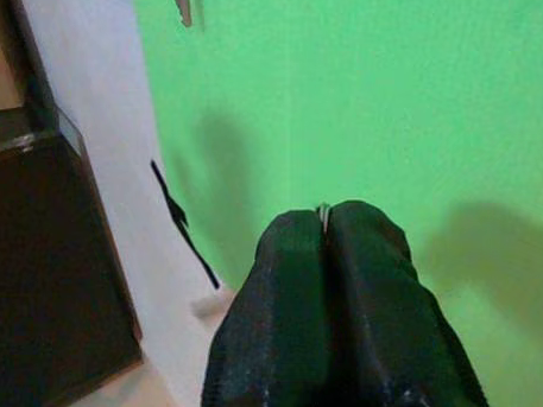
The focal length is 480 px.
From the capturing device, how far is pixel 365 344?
6.3 centimetres

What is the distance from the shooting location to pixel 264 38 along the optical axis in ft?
0.661

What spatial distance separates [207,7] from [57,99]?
61.9 cm

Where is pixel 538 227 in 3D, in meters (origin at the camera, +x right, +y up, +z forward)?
(0.070, -0.006, 0.124)

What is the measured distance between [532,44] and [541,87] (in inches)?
0.40

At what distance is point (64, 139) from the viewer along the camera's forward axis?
715 mm

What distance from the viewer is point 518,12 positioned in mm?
108

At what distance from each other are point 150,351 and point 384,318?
0.911 m

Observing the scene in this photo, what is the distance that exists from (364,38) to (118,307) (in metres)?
0.831

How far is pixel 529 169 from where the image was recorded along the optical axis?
12.0 cm

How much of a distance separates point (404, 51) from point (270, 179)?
0.116 m

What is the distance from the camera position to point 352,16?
0.503 ft

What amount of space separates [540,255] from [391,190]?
0.053 meters

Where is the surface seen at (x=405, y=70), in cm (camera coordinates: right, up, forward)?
(4.1, 4.0, 14.3)

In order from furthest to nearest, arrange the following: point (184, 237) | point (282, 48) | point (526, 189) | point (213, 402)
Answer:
1. point (184, 237)
2. point (282, 48)
3. point (526, 189)
4. point (213, 402)

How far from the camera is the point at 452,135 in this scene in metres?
0.137

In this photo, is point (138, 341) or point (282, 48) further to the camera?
point (138, 341)

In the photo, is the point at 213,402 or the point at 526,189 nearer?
the point at 213,402

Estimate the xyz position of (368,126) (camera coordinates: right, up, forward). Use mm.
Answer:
(34, 27, 166)

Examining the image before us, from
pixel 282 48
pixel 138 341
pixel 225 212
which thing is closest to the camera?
pixel 282 48

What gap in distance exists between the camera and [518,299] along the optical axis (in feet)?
0.454

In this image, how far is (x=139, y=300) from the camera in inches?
33.23
